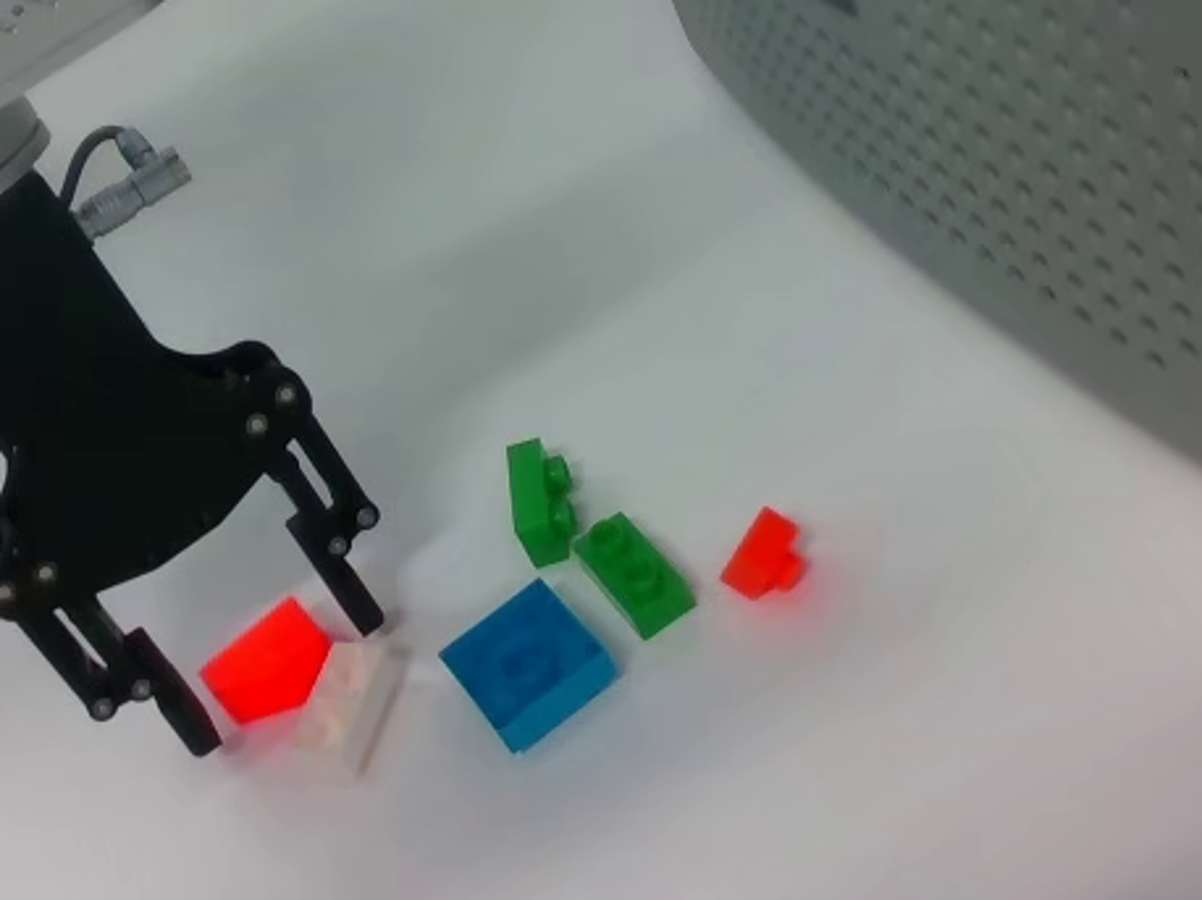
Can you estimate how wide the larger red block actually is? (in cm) Close to 3.3 cm.
